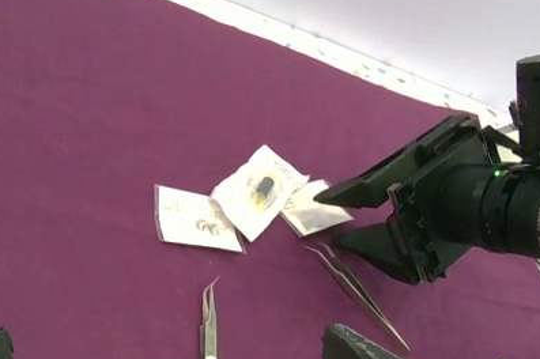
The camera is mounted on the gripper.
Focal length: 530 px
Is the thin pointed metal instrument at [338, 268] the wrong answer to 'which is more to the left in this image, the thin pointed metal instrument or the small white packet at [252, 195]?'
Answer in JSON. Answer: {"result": "yes"}
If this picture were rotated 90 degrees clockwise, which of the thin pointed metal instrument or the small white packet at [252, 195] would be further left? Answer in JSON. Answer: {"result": "the thin pointed metal instrument"}
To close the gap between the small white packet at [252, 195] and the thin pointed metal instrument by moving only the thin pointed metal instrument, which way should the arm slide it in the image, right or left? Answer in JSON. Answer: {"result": "left"}
